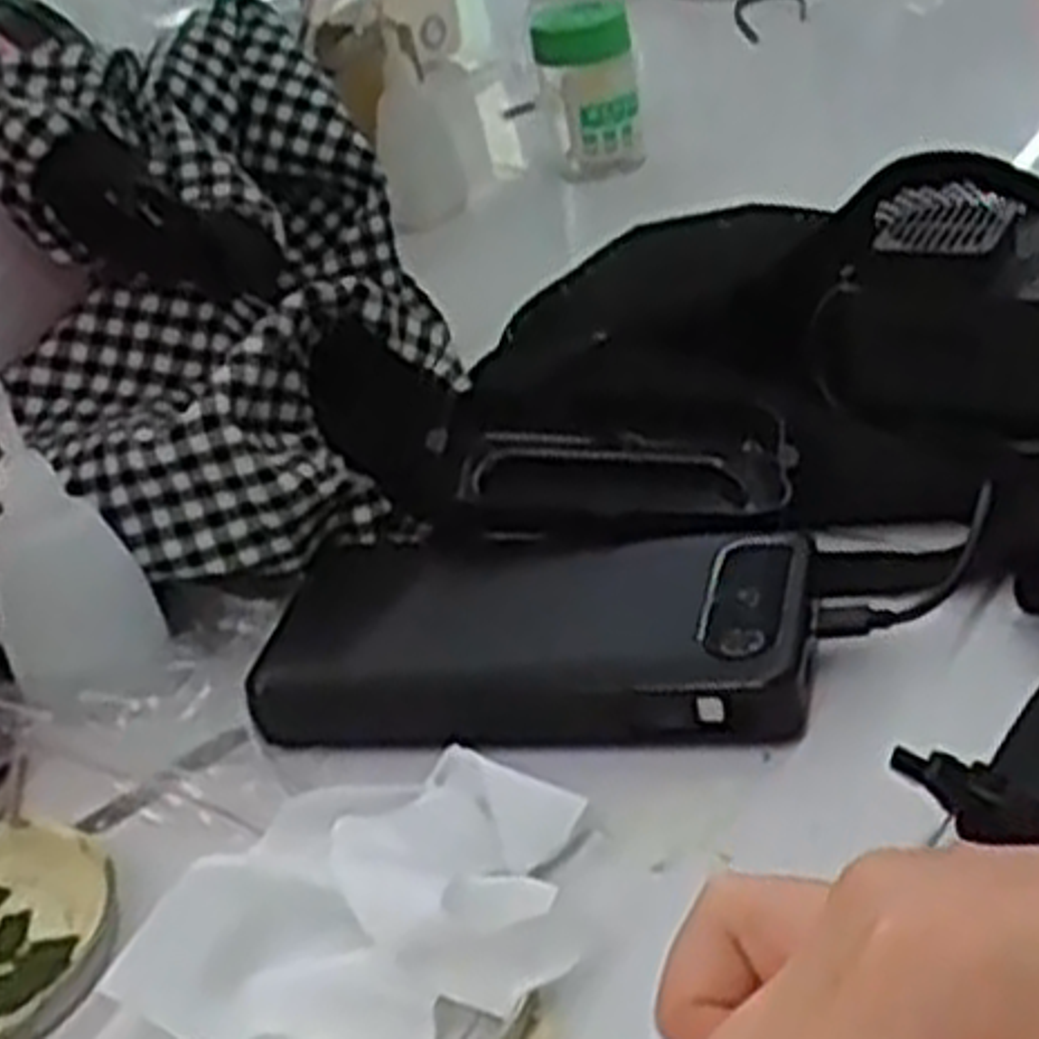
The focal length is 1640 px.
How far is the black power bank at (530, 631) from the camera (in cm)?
47.8
